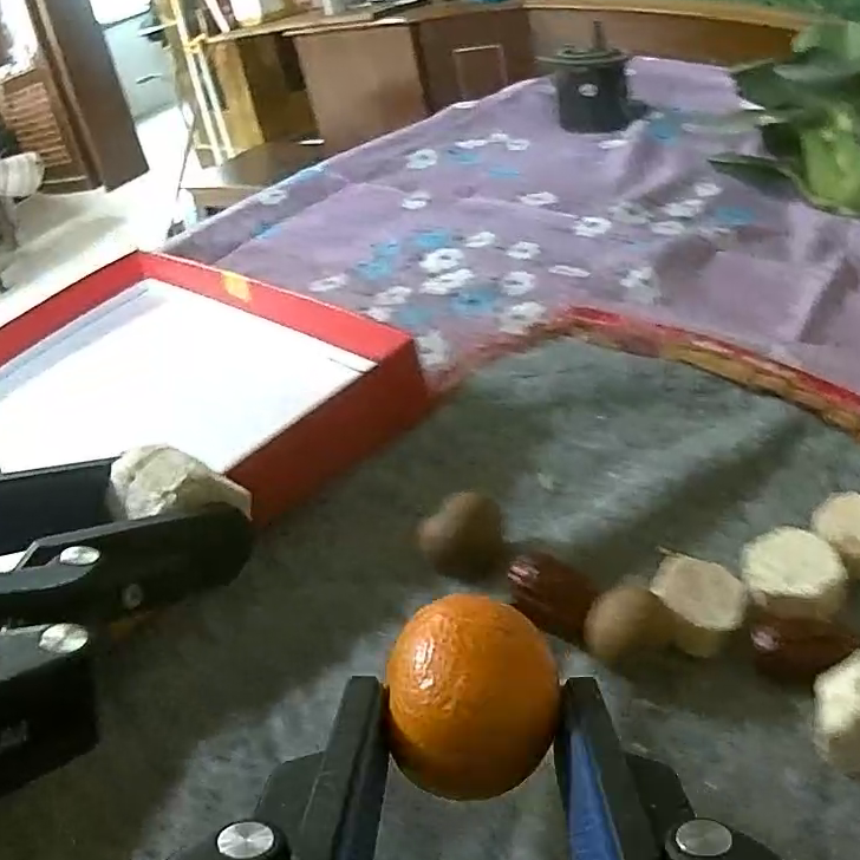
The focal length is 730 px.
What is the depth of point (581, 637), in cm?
19.1
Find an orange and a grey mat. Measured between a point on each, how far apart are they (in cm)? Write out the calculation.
Orange: pixel (473, 695), depth ≈ 10.4 cm
Grey mat: pixel (767, 816), depth ≈ 15.5 cm
Difference across the image ≈ 8.6 cm
Depth difference = 15.5 − 10.4 = 5.1 cm
Total distance = √(difference across the image² + depth difference²) = √(8.6² + 5.1²) = 10.0 cm
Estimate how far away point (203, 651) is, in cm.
20.9
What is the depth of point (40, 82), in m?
2.877
